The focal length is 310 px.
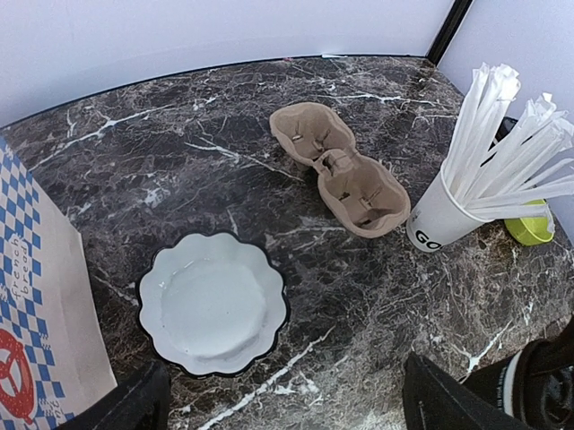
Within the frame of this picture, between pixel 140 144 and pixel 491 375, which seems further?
pixel 140 144

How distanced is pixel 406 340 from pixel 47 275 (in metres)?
0.363

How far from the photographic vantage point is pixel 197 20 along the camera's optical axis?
0.433 m

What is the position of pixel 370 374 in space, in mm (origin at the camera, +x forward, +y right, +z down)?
(288, 97, 167)

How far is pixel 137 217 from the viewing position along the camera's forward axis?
13.33 inches

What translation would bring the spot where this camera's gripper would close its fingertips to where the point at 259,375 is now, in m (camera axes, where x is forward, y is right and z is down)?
(0.181, -0.022, 0.102)

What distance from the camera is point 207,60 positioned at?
512mm

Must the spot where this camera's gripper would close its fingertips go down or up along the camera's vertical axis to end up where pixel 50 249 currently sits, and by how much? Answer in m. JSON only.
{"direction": "up", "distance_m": 0.025}

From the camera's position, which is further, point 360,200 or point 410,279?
point 360,200

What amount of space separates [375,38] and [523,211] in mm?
560

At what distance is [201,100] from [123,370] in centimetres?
39.1

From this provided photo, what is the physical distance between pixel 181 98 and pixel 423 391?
485 millimetres

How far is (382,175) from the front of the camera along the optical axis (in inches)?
14.60

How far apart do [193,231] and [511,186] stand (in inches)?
13.52

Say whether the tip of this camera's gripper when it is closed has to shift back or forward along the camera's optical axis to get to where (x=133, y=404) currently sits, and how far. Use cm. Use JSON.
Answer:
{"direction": "back", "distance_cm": 2.6}

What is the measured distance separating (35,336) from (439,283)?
16.56 inches

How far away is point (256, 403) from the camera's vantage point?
0.259m

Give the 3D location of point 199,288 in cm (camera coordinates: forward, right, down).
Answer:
(30.0, -8.1, 7.4)

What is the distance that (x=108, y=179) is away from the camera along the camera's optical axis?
357 millimetres

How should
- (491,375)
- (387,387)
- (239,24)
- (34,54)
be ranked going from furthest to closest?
(239,24), (34,54), (387,387), (491,375)

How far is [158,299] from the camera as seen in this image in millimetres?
282

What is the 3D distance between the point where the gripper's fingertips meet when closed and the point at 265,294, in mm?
210

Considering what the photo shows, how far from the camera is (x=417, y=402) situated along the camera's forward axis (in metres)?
0.079

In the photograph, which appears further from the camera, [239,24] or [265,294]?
[239,24]

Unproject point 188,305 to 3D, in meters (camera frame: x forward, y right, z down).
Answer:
(0.290, -0.090, 0.089)

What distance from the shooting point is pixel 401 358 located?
299mm

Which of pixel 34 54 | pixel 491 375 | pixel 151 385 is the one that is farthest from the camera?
pixel 34 54
